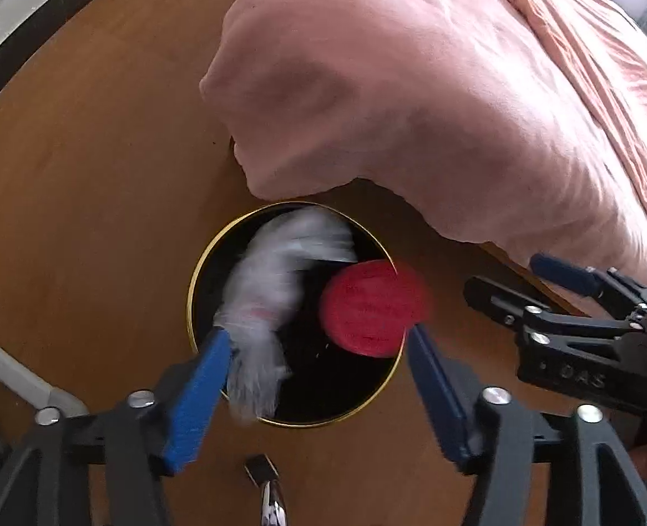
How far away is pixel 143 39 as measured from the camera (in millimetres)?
567

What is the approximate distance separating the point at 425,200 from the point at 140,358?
0.487 metres

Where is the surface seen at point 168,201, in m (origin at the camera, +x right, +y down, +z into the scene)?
(-0.268, -0.104, 0.543)

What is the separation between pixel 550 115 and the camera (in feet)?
0.974

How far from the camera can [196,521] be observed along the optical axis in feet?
1.493

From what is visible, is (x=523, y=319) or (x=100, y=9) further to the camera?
(x=100, y=9)

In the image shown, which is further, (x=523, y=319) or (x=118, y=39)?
(x=118, y=39)

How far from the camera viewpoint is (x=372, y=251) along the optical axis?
0.406 metres

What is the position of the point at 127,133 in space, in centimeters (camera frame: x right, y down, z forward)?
(-36.8, -24.0, 53.1)

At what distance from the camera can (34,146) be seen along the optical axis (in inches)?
17.72

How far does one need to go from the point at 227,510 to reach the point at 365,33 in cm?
71.3

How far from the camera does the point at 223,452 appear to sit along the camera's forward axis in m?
0.504

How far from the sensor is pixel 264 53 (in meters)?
0.249

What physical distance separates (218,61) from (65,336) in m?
0.484

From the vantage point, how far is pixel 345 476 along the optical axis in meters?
0.572

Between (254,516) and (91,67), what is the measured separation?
37.74 inches

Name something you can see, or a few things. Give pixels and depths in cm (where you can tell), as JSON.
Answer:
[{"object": "pink cover", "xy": [425, 79], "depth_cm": 23.9}, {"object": "clear plastic bag", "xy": [275, 285]}]

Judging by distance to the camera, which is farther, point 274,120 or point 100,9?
point 100,9
